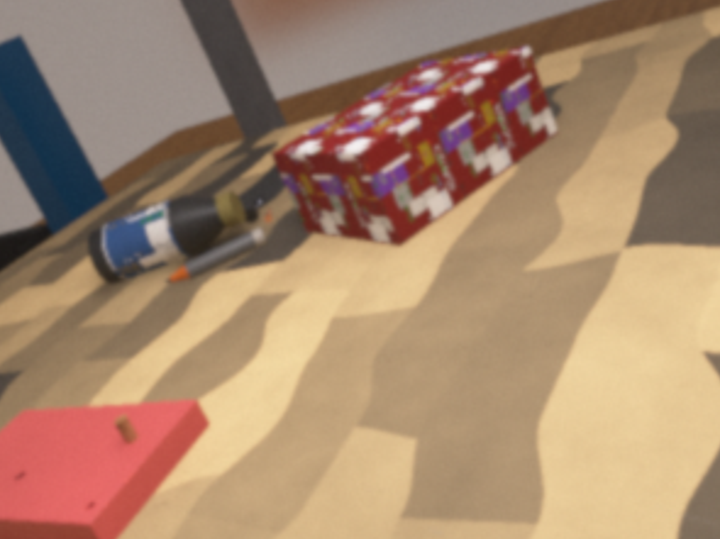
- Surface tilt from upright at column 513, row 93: 0°
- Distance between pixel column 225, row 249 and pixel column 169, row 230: 64 millimeters
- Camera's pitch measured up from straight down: 68°
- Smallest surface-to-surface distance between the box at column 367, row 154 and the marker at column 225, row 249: 37 millimeters
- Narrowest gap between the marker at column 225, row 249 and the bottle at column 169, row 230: 29 millimeters
